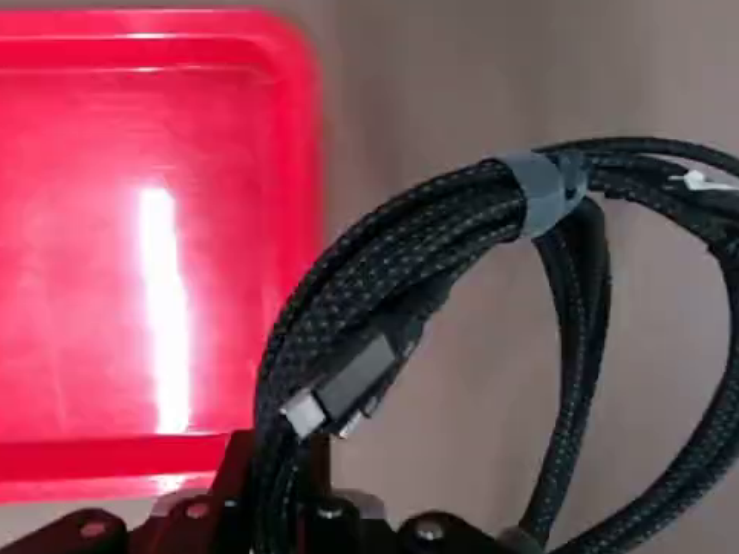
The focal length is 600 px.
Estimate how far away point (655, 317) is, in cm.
36.6
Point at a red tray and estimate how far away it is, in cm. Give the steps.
Location: (71, 199)
Edge pixels: (70, 11), (70, 496)
Apparent span = 496 - 11 = 485 px
True span ~ 26.5 cm
Depth = focal length * true span / apparent span = 600 * 26.5 / 485 = 32.8 cm
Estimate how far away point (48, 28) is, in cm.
28.8
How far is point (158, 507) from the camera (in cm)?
11.2
